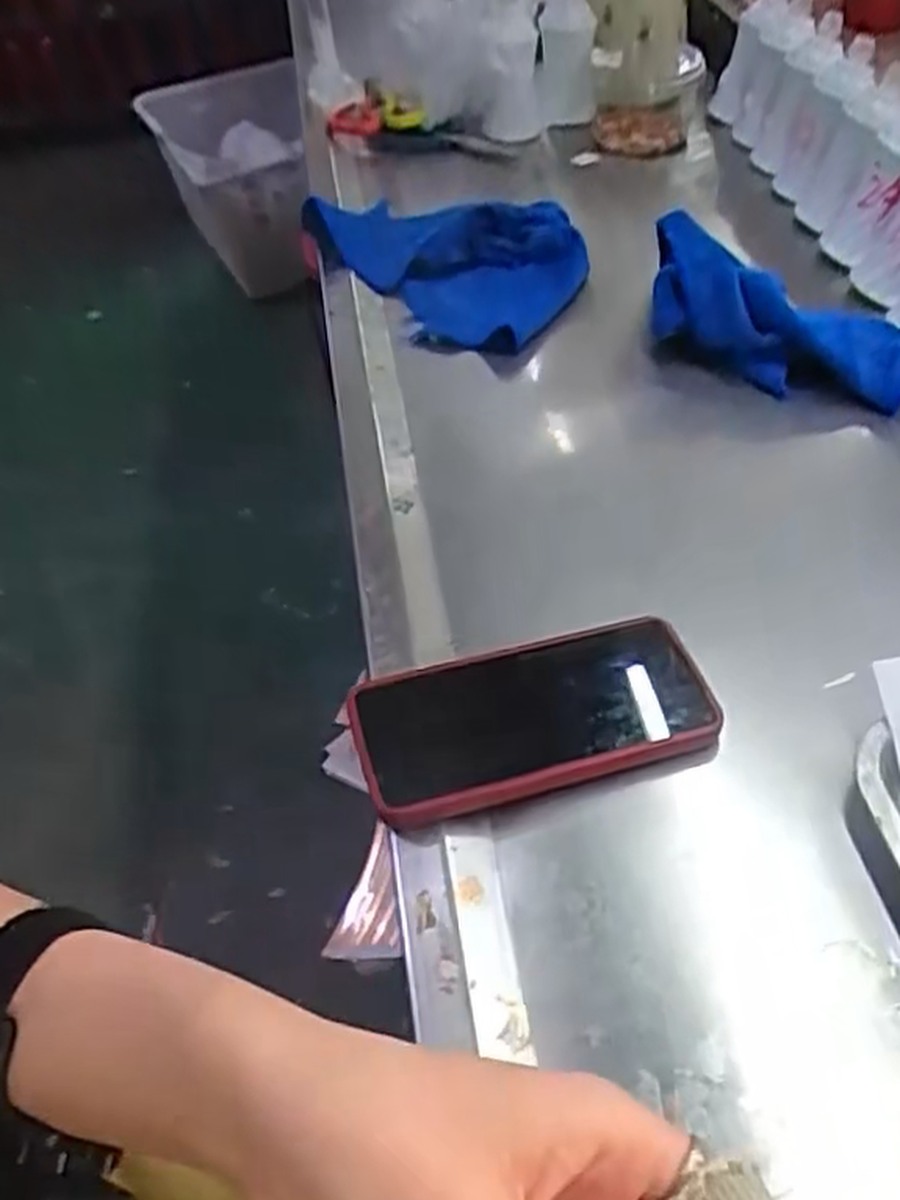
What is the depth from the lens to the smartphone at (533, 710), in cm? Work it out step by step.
Edge pixels: (360, 765), (706, 679)
Real size parallel to the image plane: about 16.8 cm
Size in pixels = sqrt((706 - 360)^2 + (765 - 679)^2) = 357 px
Focal length: about 970 px
Depth = focal length * real size / size in pixels = 970 * 16.8 / 357 = 45.6 cm
